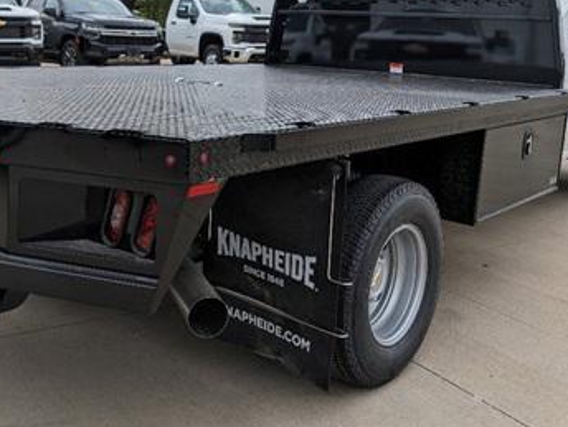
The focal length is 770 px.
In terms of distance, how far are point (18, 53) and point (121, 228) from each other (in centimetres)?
1154

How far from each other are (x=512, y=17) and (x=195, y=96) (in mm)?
2478

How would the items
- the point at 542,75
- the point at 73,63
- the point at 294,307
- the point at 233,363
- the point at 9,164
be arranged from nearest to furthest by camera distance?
the point at 9,164 < the point at 294,307 < the point at 233,363 < the point at 542,75 < the point at 73,63

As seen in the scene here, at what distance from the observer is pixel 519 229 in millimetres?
5958

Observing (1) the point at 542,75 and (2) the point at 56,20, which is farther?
(2) the point at 56,20

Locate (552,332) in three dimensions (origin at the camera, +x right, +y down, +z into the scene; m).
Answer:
(1.34, 0.59, 4.06)

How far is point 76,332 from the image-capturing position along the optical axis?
147 inches

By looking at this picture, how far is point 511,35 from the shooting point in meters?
4.97

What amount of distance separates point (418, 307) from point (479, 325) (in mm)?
689

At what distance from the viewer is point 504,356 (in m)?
3.73

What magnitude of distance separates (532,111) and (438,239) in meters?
1.07

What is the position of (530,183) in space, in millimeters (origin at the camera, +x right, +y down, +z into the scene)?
(1356, -171, 4386)

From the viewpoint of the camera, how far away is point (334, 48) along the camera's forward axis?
18.8 feet

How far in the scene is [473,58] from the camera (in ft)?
16.8

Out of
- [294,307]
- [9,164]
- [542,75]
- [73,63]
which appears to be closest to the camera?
[9,164]

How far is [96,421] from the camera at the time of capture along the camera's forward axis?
296 cm

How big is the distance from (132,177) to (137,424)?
1183 mm

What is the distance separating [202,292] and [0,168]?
80 cm

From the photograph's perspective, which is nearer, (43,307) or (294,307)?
(294,307)

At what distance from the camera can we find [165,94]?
3493 mm

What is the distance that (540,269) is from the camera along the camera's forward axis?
16.6ft

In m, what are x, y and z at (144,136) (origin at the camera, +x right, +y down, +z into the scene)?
(-0.39, -0.22, 2.14)

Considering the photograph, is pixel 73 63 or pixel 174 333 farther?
pixel 73 63
